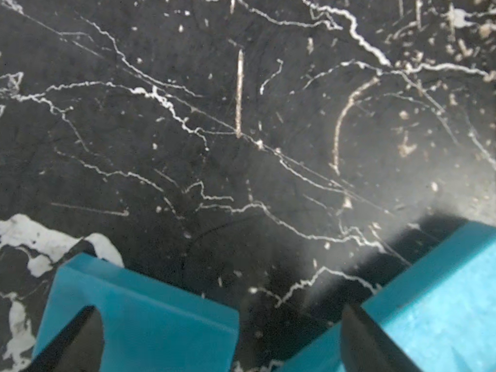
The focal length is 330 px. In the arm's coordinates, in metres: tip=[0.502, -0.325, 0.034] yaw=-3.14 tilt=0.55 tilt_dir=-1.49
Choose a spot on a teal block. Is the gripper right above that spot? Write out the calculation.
Teal block: at (170, 332)
Where the gripper would land: (224, 312)
Error right in the image ≈ -0.017 m
Error up in the image ≈ -0.005 m
Image right, in the arm's axes = (cos(yaw), sin(yaw)) = (cos(-3.14), sin(-3.14)) = (-1.000, -0.002)
Image up, in the arm's axes = (-sin(yaw), cos(yaw)) = (0.002, -1.000)
Move = error right × image right + error up × image up = -0.017 × (-1.000, -0.002) + (-0.005) × (0.002, -1.000) = (0.017, 0.005) m
Target = tip + move = (0.502, -0.325) + (0.017, 0.005) = (0.519, -0.320) m
Distance to move = √(0.017² + 0.005²) = 0.018 m
Lined up (within 0.02 m)? 0.018 < 0.02, so yes
